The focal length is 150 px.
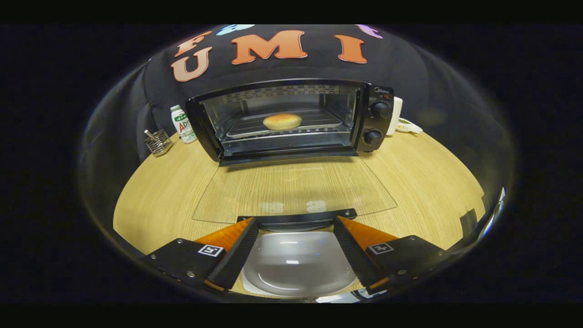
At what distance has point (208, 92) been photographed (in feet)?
0.588

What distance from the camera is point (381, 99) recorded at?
190 mm

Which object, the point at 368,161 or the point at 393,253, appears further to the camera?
the point at 368,161

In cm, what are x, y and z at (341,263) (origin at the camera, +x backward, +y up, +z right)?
(-13.9, -12.9, 5.6)

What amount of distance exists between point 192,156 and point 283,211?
13.00 inches

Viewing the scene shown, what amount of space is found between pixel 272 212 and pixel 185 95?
1.037m

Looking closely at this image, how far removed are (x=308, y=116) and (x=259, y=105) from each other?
18.9 centimetres

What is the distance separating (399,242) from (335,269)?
0.333 ft

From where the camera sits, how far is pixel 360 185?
0.243 metres

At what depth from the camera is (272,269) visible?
137 millimetres

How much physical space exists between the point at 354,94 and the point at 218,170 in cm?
31.6

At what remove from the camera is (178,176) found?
28.3cm

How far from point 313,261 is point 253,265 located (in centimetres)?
7.2

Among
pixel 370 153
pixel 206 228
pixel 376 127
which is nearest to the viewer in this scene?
pixel 206 228

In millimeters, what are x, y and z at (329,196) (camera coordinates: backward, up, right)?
(-228, -48, 54)

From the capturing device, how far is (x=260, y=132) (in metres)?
0.265

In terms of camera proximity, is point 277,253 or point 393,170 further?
point 393,170

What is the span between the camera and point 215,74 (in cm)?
59.2

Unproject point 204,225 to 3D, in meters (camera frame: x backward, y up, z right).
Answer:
(-0.187, -0.099, -0.143)

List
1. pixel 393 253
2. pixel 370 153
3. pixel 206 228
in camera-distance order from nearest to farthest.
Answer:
pixel 393 253 → pixel 206 228 → pixel 370 153

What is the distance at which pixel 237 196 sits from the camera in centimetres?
23.3

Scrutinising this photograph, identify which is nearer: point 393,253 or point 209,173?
point 393,253

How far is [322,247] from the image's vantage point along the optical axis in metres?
0.159
